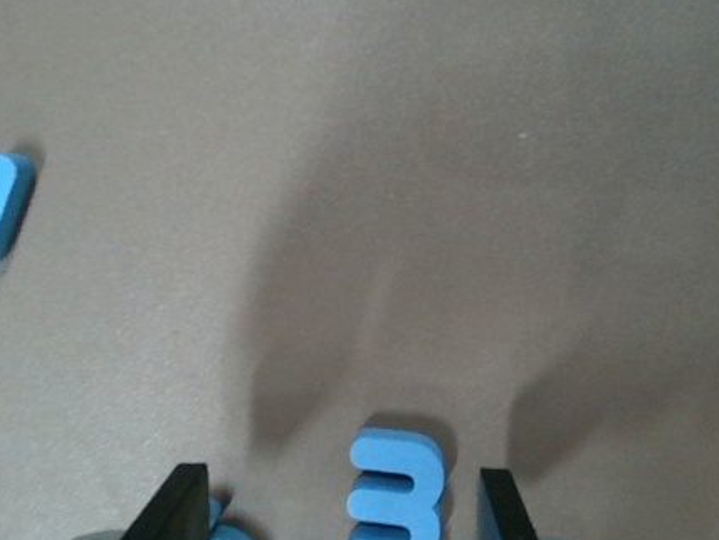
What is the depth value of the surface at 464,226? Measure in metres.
approximately 0.158 metres

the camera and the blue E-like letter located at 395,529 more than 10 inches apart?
no

